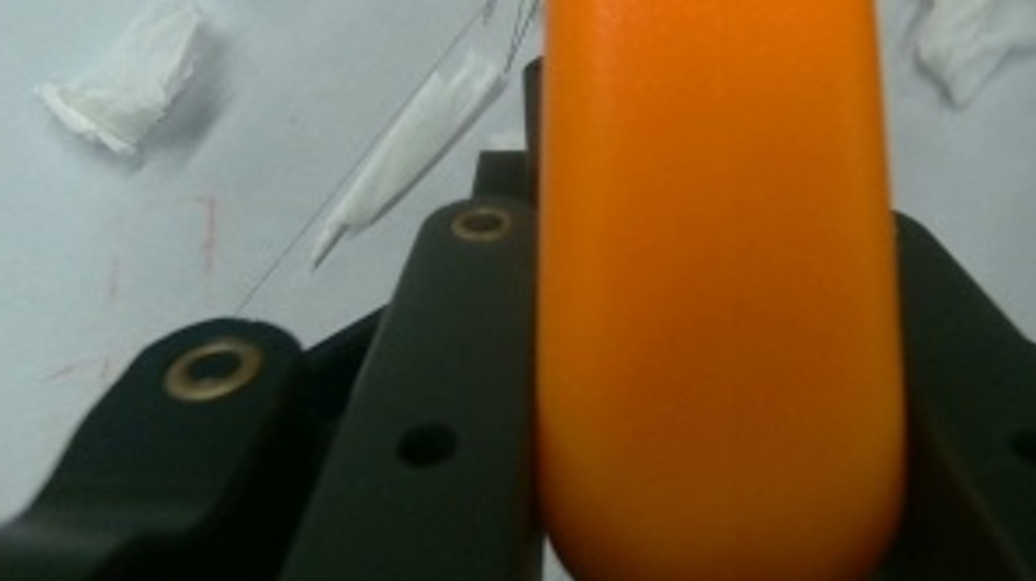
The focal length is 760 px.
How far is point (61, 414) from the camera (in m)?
0.167
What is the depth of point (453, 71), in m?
0.192
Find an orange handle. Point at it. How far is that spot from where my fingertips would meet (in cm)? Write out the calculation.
Where the fingertips would meet: pixel (614, 152), depth: about 10.8 cm
Orange handle: pixel (722, 435), depth: about 5.9 cm
Ahead = object depth - fingertip depth = 5.9 - 10.8 = -4.9 cm
Right of the fingertips: about 0.6 cm
Down from the fingertips: about 2.4 cm
Straight-line distance = sqrt(ahead^2 + right^2 + down^2) = sqrt((-4.9)^2 + 0.6^2 + 2.4^2) = 5.5 cm
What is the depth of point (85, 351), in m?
0.172
